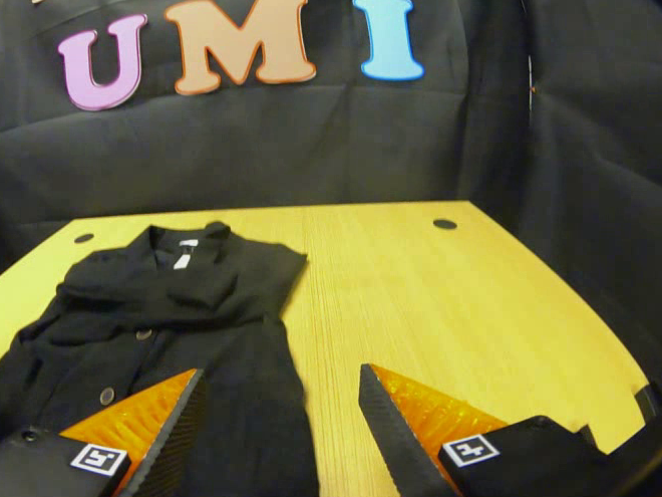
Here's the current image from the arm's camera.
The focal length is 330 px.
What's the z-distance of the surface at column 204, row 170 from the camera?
800 millimetres

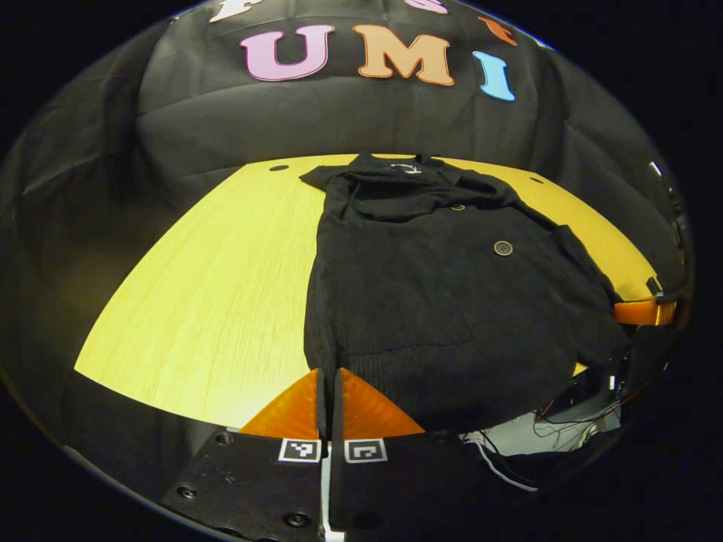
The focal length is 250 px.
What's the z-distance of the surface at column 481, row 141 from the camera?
615 millimetres

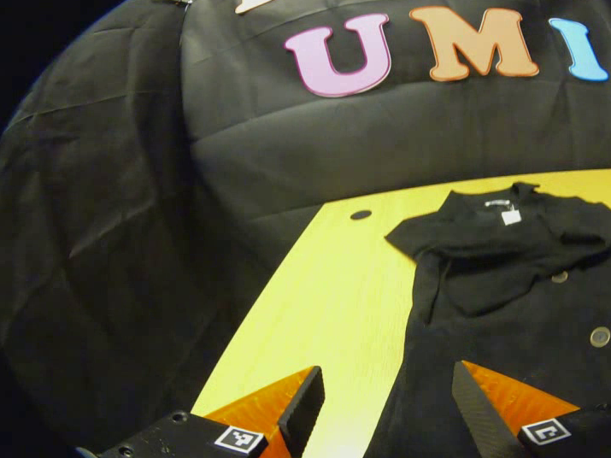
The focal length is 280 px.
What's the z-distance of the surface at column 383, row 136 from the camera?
659 millimetres

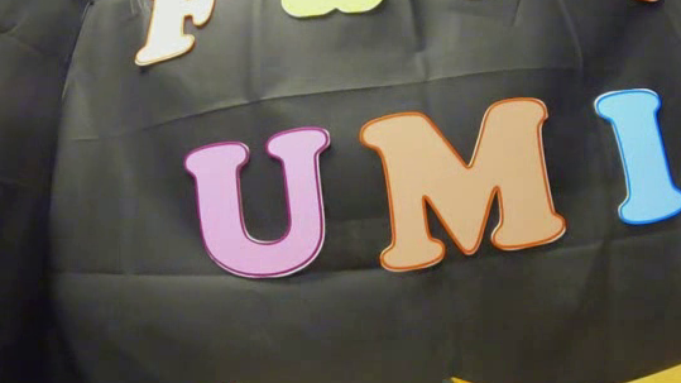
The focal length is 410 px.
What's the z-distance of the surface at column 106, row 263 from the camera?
744 millimetres

